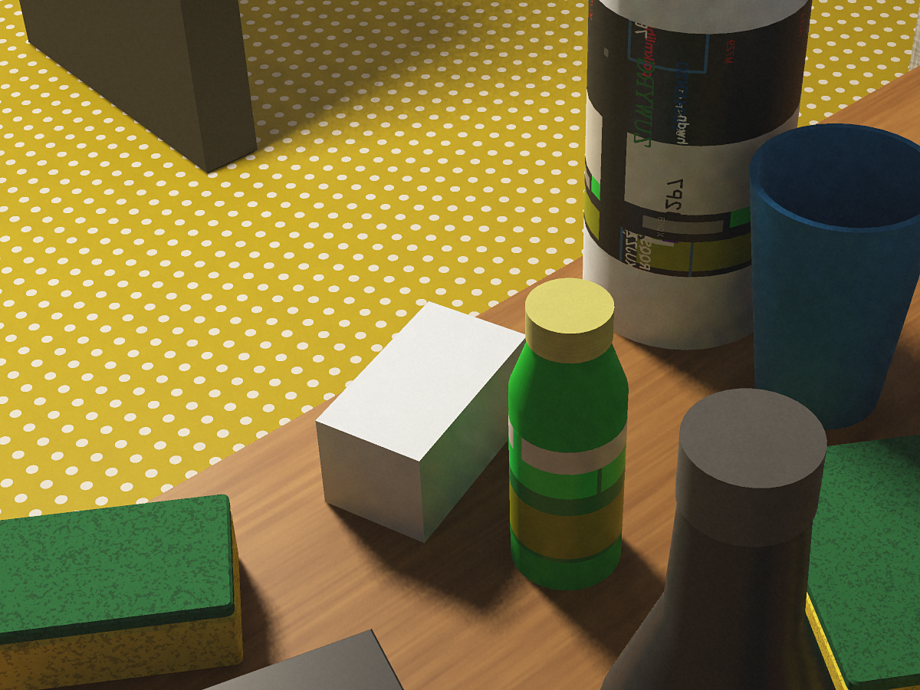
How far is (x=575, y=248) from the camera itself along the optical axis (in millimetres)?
1869

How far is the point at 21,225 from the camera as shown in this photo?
1937 mm

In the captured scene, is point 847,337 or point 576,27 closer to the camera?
point 847,337

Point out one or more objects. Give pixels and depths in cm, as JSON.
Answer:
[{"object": "bottle", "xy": [567, 438], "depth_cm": 56.3}, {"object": "cup", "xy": [832, 273], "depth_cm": 61.3}]

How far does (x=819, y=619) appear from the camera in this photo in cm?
57.3

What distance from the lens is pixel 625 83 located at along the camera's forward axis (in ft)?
2.12

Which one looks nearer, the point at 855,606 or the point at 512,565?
the point at 855,606

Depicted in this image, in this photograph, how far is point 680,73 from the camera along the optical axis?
630 millimetres

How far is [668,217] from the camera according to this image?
673 mm

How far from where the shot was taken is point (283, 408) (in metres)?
1.68

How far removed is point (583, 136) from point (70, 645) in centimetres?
154.9

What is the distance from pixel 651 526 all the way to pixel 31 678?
237 mm

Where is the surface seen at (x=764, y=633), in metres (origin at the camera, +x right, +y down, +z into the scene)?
(0.066, 0.062, 0.355)

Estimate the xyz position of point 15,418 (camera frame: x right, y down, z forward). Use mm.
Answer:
(-453, 75, 1676)

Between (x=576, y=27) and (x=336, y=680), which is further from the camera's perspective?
(x=576, y=27)

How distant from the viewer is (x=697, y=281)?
2.272 feet

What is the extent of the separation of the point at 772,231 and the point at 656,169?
0.06 m

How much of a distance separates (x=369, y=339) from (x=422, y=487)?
1145 mm
